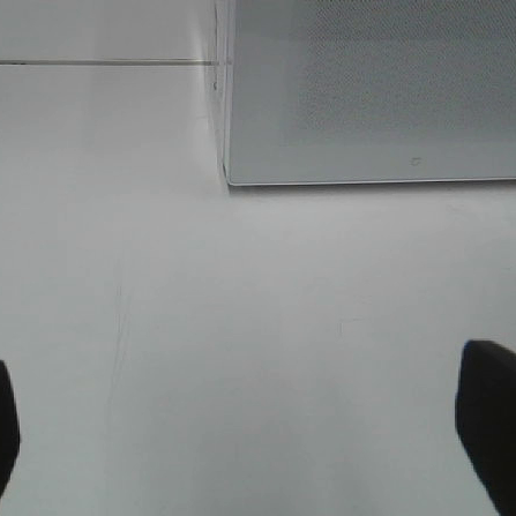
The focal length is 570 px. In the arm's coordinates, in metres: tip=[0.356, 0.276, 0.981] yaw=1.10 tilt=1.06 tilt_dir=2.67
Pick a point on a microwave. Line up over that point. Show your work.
Microwave: pixel (338, 91)
Spot straight below the gripper: below the picture
Error right in the picture ≈ 0.085 m
Error up in the picture ≈ 0.342 m
Picture right, in the arm's axes = (cos(yaw), sin(yaw)) = (cos(1.10), sin(1.10)) = (0.454, 0.891)
Picture up, in the arm's axes = (-sin(yaw), cos(yaw)) = (-0.891, 0.454)
Move = error right · picture right + error up · picture up = 0.085 · (0.454, 0.891) + 0.342 · (-0.891, 0.454) = (-0.266, 0.231) m
Goal = tip + move = (0.356, 0.276) + (-0.266, 0.231) = (0.090, 0.507) m
Length of the move = √((-0.266)² + 0.231²) = 0.352 m
Lined up before the move (within 0.02 m)? 0.352 ≥ 0.02, so no
